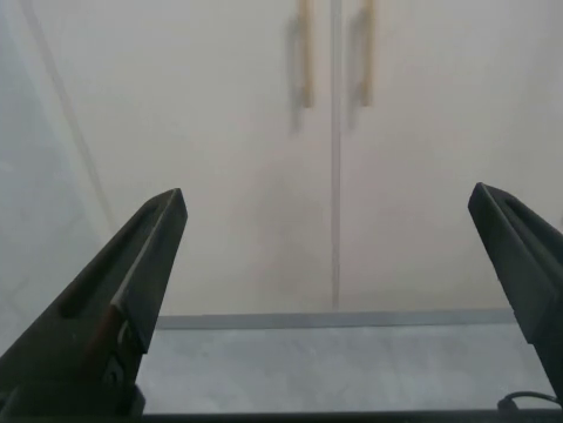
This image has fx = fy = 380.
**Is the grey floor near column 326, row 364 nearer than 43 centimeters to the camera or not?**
No

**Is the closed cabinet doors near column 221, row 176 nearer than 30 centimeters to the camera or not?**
No

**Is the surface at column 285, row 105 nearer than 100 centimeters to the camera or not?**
Yes

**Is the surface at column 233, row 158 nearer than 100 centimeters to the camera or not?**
Yes

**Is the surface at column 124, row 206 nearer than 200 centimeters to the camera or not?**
Yes

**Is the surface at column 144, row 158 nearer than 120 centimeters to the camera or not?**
Yes

